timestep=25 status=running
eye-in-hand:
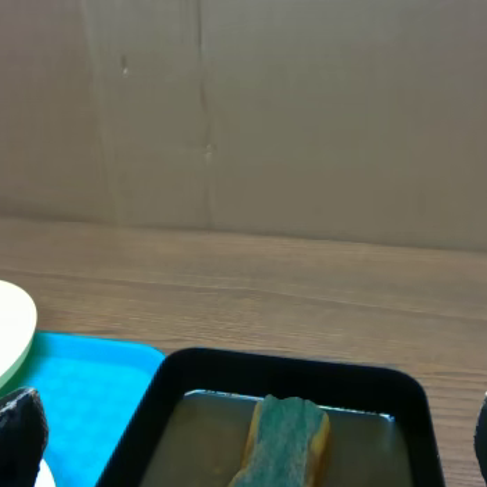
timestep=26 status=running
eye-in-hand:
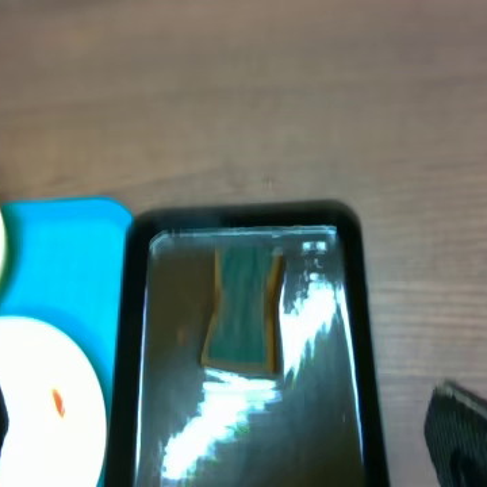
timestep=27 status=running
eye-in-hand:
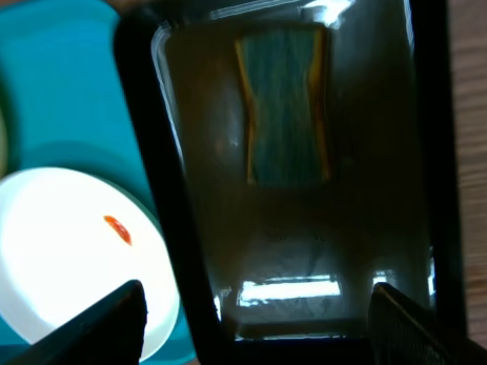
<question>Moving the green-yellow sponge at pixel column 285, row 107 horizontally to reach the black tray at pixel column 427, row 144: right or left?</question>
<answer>Right.</answer>
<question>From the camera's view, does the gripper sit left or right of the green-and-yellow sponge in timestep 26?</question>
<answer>Left.</answer>
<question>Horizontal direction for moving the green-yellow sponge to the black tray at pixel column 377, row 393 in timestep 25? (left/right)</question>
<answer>Right.</answer>
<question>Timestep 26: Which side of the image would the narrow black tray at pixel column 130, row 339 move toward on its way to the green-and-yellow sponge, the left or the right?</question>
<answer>Right.</answer>
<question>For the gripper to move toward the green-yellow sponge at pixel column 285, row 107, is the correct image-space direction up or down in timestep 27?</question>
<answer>Up.</answer>
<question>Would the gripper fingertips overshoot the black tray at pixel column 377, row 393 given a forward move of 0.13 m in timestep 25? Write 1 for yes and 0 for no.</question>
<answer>0</answer>
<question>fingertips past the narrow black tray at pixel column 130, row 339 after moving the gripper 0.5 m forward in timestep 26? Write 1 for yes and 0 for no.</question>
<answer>1</answer>
